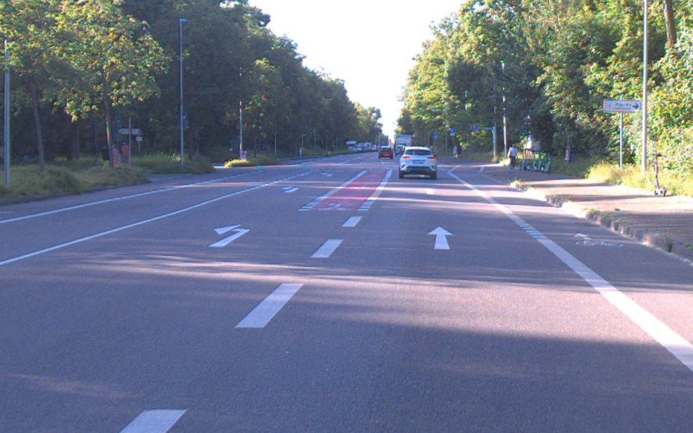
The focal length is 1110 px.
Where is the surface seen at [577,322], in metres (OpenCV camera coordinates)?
(2.08, 0.91, 9.93)

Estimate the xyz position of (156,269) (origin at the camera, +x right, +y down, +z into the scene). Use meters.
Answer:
(-2.34, 0.62, 14.04)

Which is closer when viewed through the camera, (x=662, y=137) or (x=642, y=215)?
(x=642, y=215)

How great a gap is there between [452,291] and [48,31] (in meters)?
30.3

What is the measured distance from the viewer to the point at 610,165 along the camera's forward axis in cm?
4408

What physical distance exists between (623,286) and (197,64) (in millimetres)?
57866

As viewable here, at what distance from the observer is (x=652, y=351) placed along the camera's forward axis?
28.5 ft

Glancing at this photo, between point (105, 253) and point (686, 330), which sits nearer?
point (686, 330)

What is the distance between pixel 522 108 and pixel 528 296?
187 feet

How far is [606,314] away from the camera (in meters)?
10.4

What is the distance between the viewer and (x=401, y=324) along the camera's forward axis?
9.71m

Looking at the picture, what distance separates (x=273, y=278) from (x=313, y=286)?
89 centimetres

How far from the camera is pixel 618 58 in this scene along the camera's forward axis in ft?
175

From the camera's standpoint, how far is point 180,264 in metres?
14.6

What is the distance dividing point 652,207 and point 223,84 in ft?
146

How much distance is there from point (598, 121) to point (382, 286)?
128 ft

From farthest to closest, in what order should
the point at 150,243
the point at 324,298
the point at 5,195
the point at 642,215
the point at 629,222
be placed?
the point at 5,195 → the point at 642,215 → the point at 629,222 → the point at 150,243 → the point at 324,298

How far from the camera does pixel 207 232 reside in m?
19.7

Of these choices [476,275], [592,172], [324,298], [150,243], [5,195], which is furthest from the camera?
[592,172]

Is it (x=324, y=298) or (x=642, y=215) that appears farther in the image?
(x=642, y=215)

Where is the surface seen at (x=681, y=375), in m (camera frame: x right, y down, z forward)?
(2.35, 1.07, 7.71)

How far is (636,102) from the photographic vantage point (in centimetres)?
4397

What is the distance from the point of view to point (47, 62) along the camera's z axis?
38.0 metres
